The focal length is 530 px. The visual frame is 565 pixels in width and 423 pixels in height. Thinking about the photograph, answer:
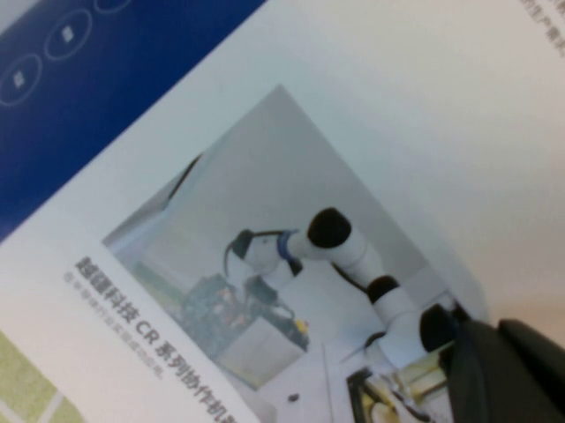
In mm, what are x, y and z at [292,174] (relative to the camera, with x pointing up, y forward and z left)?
(11, 121, -3)

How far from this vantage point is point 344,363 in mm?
123

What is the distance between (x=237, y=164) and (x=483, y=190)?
55mm

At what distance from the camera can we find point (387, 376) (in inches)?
4.78

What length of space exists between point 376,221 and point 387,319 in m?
0.022

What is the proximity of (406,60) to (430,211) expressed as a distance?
3.3cm

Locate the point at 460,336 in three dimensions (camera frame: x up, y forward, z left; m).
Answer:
(-0.024, 0.113, -0.038)

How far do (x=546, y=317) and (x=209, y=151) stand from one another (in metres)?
0.083

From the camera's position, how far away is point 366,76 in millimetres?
118

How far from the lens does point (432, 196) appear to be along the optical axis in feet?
0.388

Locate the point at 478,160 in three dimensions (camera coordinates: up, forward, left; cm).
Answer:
(1.4, 11.7, -4.3)

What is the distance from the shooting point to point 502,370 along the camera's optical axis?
94mm

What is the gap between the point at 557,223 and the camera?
0.116m

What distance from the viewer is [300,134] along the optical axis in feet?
0.395

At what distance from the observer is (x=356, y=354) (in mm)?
122

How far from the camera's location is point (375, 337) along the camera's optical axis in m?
0.121

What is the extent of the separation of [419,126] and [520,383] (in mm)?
56

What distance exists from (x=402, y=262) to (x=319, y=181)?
2.6 centimetres
